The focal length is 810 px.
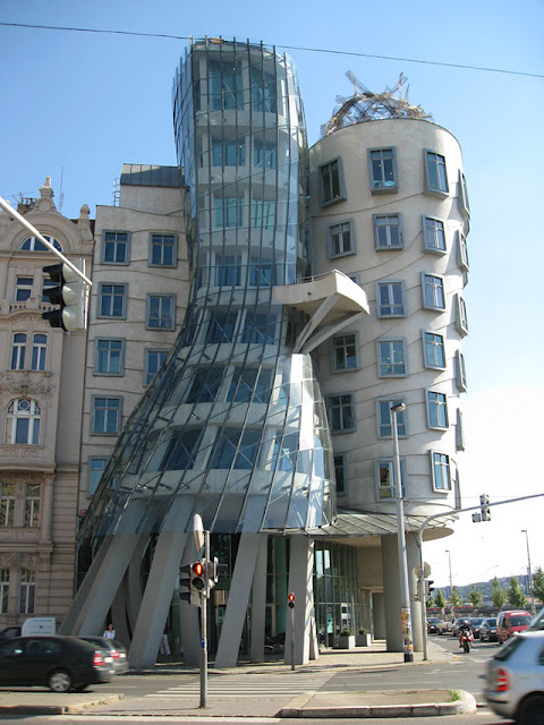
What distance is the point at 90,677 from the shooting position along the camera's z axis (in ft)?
66.2

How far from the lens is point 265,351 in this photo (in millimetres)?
38844

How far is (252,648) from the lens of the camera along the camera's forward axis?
34469 millimetres

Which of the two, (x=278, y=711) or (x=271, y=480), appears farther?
(x=271, y=480)

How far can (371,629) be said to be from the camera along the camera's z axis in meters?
51.9

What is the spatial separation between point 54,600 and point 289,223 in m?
22.6

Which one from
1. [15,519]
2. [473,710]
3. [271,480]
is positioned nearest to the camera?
[473,710]

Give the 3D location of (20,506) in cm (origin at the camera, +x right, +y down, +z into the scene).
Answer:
(-1267, 729, 4091)

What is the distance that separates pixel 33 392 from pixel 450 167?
2700 cm

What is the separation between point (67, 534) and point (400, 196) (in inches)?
1015

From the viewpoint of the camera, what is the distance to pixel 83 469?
42.3 m

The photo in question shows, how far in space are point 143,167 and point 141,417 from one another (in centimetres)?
1994

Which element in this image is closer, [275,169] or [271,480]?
[271,480]

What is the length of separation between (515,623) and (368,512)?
30.9 feet

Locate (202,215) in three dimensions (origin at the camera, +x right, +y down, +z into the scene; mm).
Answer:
(-3676, -7740, 42750)

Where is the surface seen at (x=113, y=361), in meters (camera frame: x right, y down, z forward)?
(-8.84, -0.03, 45.31)

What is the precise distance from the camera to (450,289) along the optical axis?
150 ft

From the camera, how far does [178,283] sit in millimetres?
47469

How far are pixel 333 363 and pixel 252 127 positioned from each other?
13.4 metres

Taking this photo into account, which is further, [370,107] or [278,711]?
[370,107]

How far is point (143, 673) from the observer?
95.8 ft

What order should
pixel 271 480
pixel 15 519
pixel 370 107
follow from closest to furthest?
1. pixel 271 480
2. pixel 15 519
3. pixel 370 107

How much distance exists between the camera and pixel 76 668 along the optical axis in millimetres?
20281
